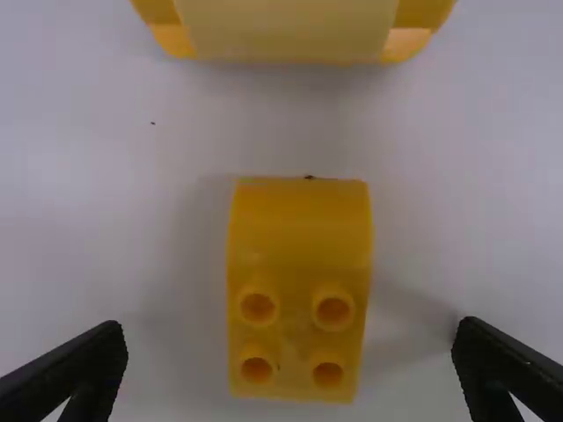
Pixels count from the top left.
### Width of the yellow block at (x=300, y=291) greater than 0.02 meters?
yes

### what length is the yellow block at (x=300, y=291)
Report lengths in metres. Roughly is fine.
It comes to about 0.05 meters.

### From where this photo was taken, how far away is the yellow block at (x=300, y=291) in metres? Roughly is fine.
I'd say 0.08 meters.

